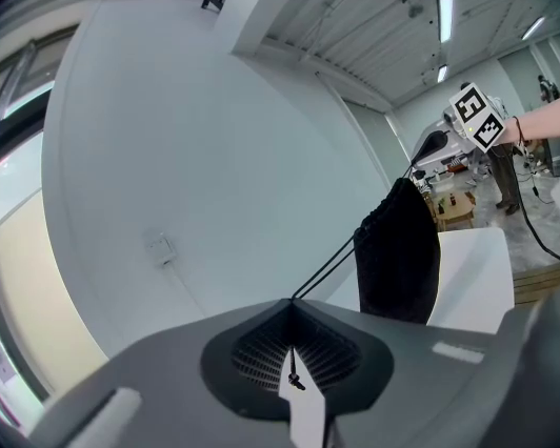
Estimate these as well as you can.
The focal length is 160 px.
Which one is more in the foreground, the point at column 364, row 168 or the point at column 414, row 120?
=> The point at column 364, row 168
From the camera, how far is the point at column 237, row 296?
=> 0.591 m
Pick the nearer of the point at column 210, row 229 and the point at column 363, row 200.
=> The point at column 210, row 229
